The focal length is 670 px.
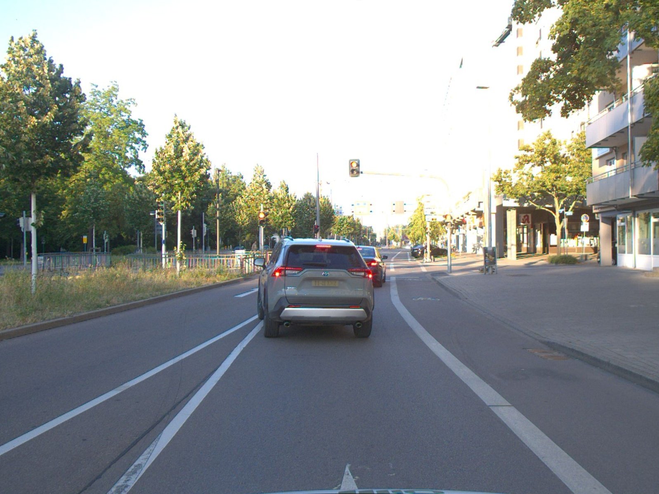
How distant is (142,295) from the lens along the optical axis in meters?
18.0

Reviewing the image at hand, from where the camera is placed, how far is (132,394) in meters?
6.97

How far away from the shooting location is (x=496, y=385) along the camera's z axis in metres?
7.65

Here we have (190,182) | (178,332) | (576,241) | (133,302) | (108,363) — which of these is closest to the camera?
(108,363)

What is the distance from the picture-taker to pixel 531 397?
6.97 metres

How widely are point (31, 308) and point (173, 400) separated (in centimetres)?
813

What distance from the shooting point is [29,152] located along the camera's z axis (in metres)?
15.2

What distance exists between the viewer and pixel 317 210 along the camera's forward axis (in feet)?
236

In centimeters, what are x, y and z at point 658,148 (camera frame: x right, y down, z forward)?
(714, -203, 1415)

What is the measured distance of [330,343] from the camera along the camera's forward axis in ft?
35.7

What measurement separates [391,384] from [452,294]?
565 inches

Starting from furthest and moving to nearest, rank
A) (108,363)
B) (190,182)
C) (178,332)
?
(190,182) > (178,332) > (108,363)

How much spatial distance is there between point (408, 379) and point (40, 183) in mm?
11657

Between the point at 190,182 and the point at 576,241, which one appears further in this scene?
the point at 576,241

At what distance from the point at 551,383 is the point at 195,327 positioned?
282 inches

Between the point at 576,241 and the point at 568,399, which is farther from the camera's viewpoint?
the point at 576,241

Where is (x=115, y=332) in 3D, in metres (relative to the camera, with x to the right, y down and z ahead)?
(-3.76, 1.43, 11.88)

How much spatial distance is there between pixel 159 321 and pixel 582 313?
9063 millimetres

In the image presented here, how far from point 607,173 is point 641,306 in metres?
16.4

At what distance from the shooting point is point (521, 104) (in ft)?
66.2

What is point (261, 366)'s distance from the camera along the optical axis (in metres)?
8.66

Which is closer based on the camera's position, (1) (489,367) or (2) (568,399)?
(2) (568,399)

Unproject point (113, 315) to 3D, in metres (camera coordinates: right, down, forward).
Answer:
(-4.61, 1.40, 14.45)
